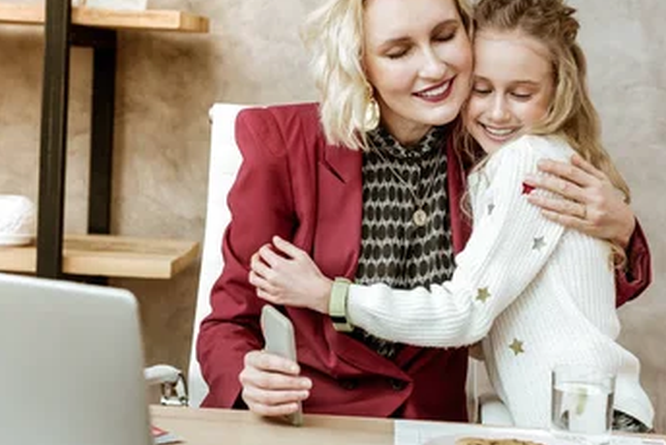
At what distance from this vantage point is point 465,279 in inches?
66.7

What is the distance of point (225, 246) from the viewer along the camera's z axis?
6.21ft

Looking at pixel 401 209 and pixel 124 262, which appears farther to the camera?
pixel 124 262

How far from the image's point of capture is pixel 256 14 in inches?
106

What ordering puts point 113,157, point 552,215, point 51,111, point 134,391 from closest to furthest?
point 134,391
point 552,215
point 51,111
point 113,157

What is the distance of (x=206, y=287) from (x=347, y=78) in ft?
1.43

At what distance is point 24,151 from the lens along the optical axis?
278cm

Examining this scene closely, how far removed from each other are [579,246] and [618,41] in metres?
1.03

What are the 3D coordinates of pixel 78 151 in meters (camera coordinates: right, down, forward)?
(-0.57, -0.16, 2.77)

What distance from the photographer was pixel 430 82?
5.93ft

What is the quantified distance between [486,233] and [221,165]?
21.8 inches

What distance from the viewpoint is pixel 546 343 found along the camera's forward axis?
1724 mm

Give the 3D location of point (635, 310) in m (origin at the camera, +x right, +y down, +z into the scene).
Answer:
(0.66, 0.19, 2.73)

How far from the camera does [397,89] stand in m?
1.82

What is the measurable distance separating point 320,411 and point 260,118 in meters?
0.45

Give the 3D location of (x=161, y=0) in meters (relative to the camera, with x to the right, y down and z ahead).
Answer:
(-0.38, -0.49, 2.71)

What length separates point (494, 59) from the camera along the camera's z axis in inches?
71.8

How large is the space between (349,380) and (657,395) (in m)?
1.16

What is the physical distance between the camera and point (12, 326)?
3.53 feet

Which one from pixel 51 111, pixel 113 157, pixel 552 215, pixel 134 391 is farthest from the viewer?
pixel 113 157

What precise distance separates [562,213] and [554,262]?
0.07 meters

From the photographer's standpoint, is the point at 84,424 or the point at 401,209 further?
the point at 401,209

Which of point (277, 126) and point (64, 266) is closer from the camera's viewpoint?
point (277, 126)
